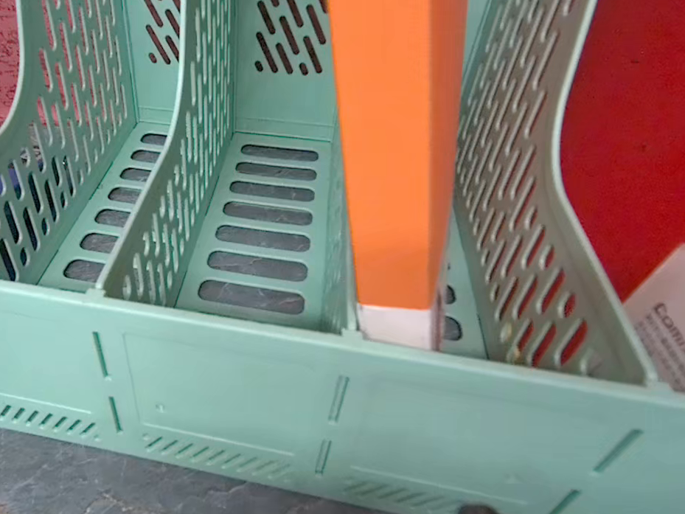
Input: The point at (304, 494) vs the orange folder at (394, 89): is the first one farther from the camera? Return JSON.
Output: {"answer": true}
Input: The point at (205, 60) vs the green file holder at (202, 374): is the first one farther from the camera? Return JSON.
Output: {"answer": true}
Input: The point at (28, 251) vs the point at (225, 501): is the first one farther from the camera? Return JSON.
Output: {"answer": true}
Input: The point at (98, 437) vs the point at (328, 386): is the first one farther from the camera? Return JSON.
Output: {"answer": true}
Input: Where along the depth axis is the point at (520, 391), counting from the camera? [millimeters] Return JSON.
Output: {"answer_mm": 155}
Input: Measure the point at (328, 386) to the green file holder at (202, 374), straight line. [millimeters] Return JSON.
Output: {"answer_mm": 41}
